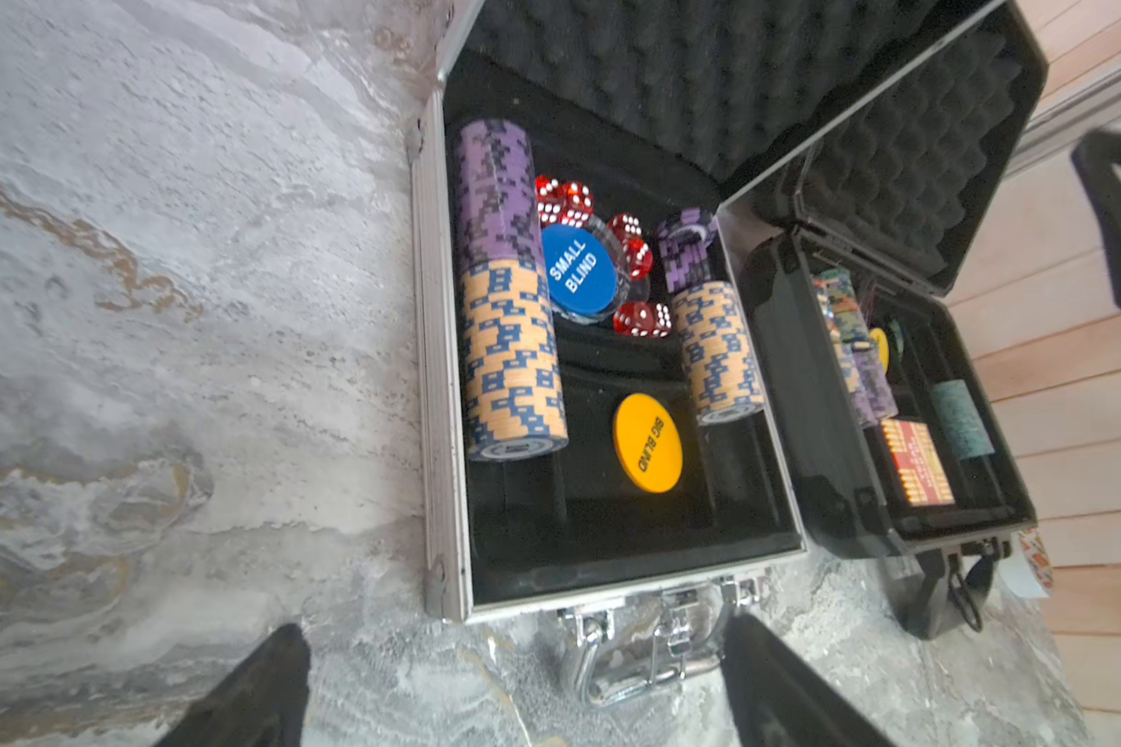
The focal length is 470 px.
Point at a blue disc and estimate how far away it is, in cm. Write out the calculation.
Location: (583, 277)
Opposite edges: (575, 228), (587, 314)
Apparent size = sqrt((587 - 575)**2 + (314 - 228)**2) = 87 px
Real size ~ 4.4 cm
Distance from the camera = focal length * real size / apparent size = 470 * 4.4 / 87 = 23.8 cm
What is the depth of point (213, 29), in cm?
19.7
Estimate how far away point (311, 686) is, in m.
0.142
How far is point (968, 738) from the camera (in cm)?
33.6
